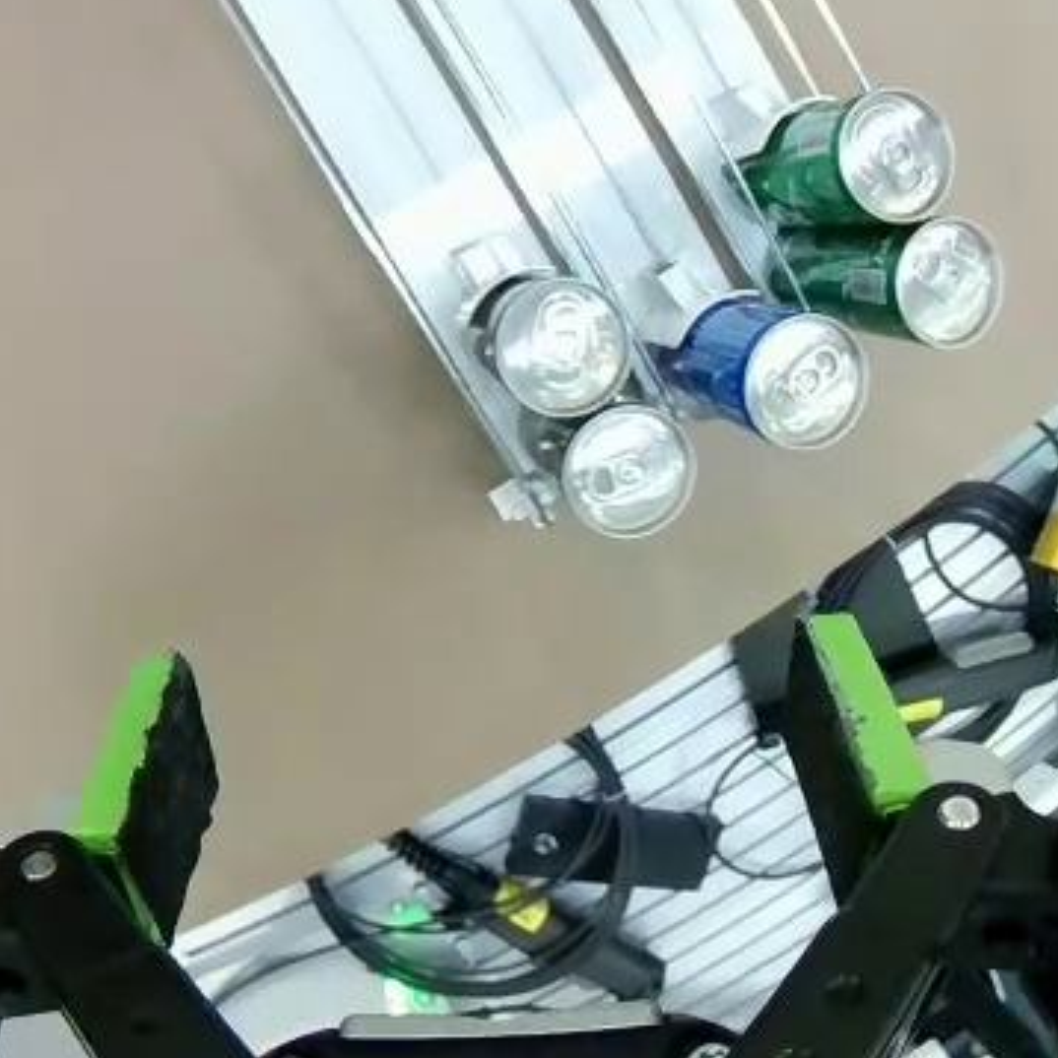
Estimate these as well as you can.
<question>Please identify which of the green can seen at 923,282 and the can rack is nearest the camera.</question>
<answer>Comparing the green can seen at 923,282 and the can rack, the smaller distance from the camera belongs to the green can.</answer>
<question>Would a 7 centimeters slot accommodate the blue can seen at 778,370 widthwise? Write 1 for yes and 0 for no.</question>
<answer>1</answer>
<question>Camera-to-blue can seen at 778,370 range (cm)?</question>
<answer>Seen from the camera, the blue can seen at 778,370 lies at a depth of 38.4 centimeters.</answer>
